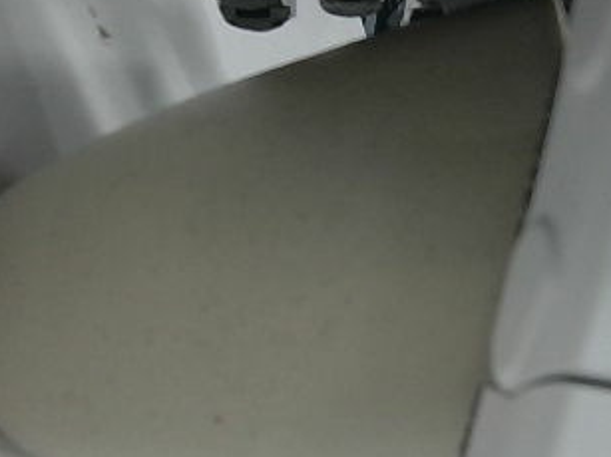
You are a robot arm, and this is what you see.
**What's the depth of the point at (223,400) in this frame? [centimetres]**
Measured from the camera, the point at (223,400) is 12.4 cm away.

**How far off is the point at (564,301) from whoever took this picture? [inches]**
The distance between the lens and the point at (564,301) is 3.4 in.

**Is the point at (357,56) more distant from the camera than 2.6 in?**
yes

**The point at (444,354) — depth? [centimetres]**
The range from the camera to the point at (444,354) is 11.1 cm.

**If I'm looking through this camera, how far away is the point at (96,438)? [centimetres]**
In camera coordinates, the point at (96,438) has a depth of 14.4 cm.

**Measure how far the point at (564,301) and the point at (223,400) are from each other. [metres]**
The point at (564,301) and the point at (223,400) are 0.054 m apart.

